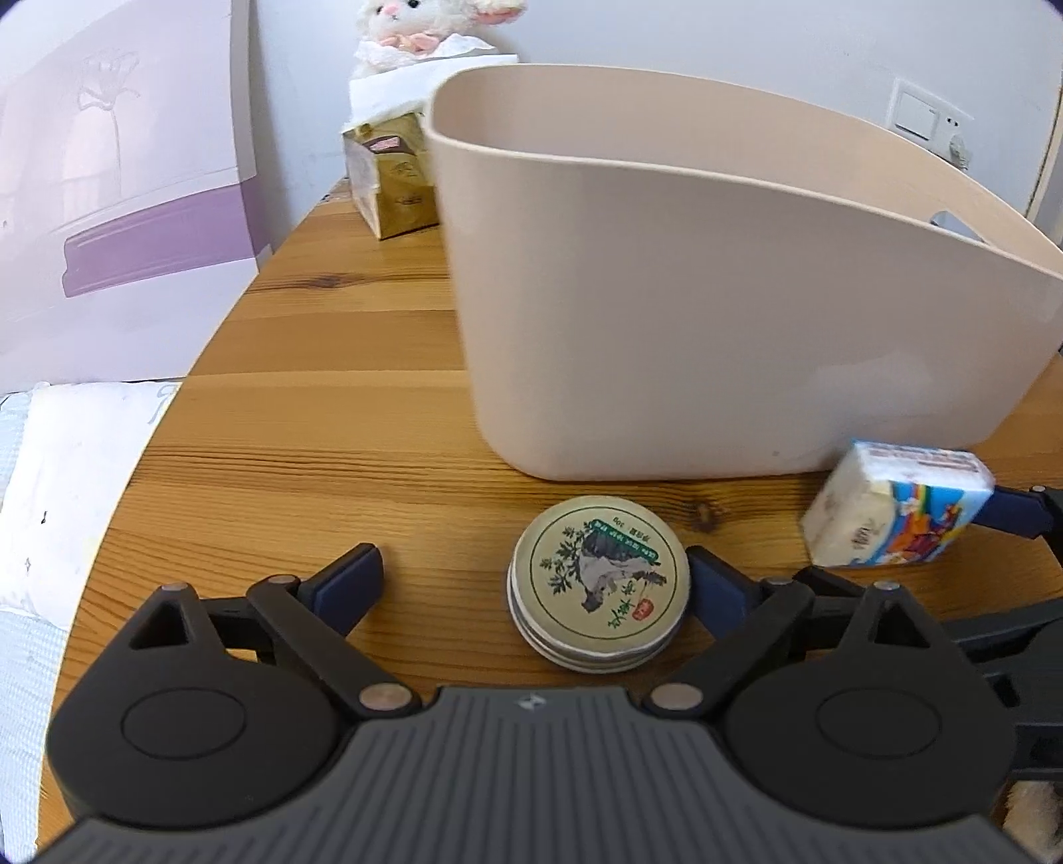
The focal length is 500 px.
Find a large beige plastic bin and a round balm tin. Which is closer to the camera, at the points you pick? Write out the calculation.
Large beige plastic bin: pixel (699, 277), depth ~ 10.0 cm
Round balm tin: pixel (599, 574), depth ~ 12.7 cm
Depths: 10.0 < 12.7
Closer: large beige plastic bin
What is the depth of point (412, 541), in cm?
16.3
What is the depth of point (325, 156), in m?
0.493
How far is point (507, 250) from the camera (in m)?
0.102
